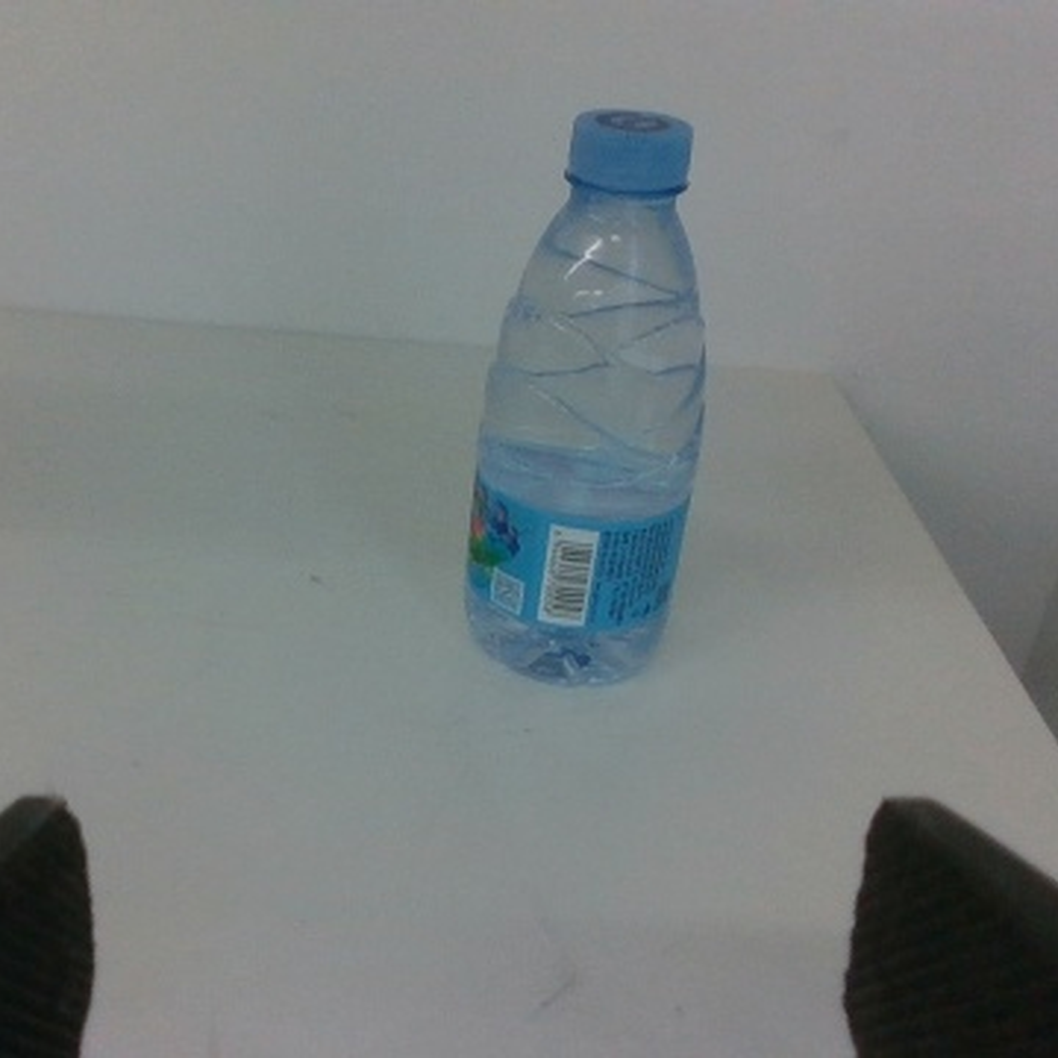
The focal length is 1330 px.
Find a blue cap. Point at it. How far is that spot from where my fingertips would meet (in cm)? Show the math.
Where the fingertips would meet: pixel (486, 880), depth ≈ 11.9 cm
Blue cap: pixel (630, 148), depth ≈ 34.9 cm
Forward = object depth - fingertip depth = 34.9 - 11.9 = 23.0 cm
Right of the fingertips ≈ 5.1 cm
Down from the fingertips ≈ -13.1 cm
Straight-line distance = √(forward² + right² + down²) = √(23.0² + 5.1² + (-13.1)²) = 27.0 cm
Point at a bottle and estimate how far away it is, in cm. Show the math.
Pixel: (598, 371)
Edge pixels: (556, 683), (633, 112)
Size in pixels = √((633 - 556)² + (683 - 112)²) = 576 px
Physical size ≈ 16.9 cm
Depth = focal length × physical size / size in pixels = 1330 × 16.9 / 576 = 39.0 cm
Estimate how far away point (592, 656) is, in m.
0.408
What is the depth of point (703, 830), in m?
0.366
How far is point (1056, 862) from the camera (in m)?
0.364
